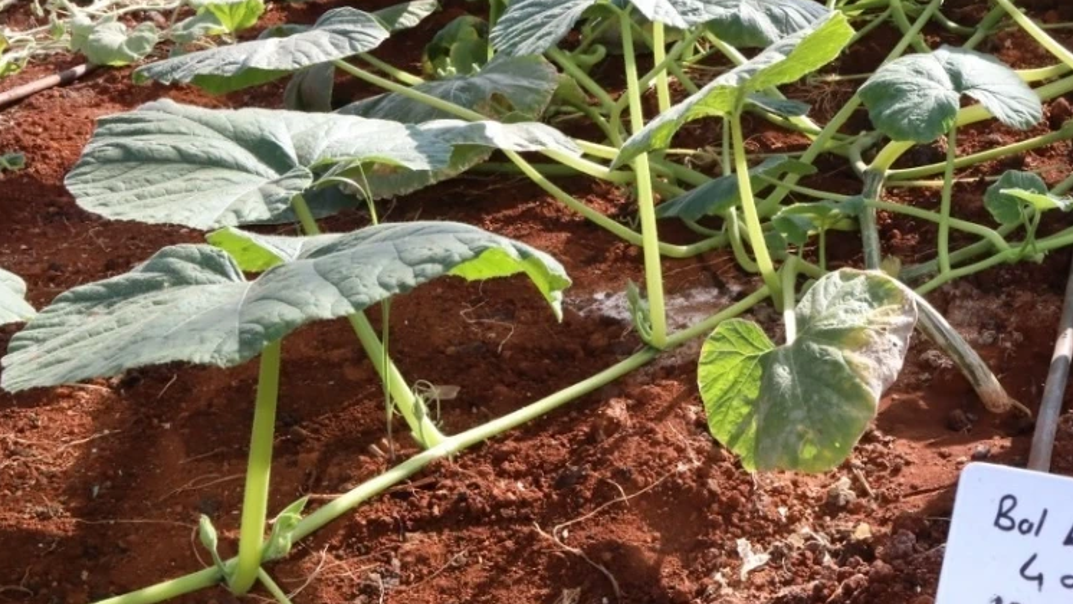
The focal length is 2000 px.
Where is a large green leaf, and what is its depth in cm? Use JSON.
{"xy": [252, 311], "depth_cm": 86.6}
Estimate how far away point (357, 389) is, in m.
1.221
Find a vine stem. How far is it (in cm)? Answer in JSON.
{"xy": [645, 197], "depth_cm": 121.2}
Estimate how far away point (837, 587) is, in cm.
103.0
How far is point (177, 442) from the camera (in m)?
1.177
